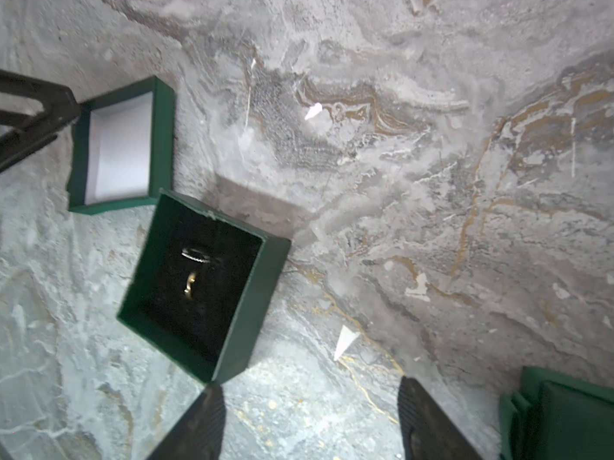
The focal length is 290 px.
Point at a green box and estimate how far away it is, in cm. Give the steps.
Location: (203, 330)
Edges: (136, 268), (265, 314)
Size in pixels = sqrt((265 - 136)^2 + (314 - 268)^2) = 137 px
True size ≈ 8.5 cm
Depth = focal length * true size / size in pixels = 290 * 8.5 / 137 = 18.0 cm
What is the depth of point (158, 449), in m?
0.064
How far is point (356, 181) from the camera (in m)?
0.173
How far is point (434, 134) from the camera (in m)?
0.162
